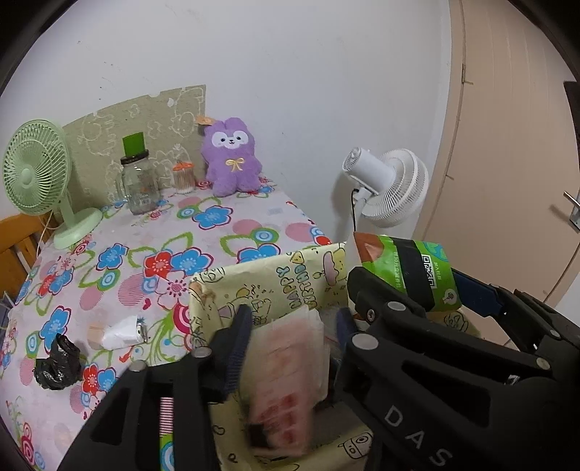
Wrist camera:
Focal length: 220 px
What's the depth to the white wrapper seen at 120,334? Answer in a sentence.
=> In camera coordinates, the white wrapper seen at 120,334 has a depth of 18cm.
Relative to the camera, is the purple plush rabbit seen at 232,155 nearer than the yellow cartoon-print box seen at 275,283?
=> no
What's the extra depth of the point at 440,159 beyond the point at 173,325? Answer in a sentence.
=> The depth offset of the point at 440,159 relative to the point at 173,325 is 63cm.
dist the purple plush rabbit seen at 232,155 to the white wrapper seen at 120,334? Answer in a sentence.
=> The real-world distance between the purple plush rabbit seen at 232,155 and the white wrapper seen at 120,334 is approximately 44cm.
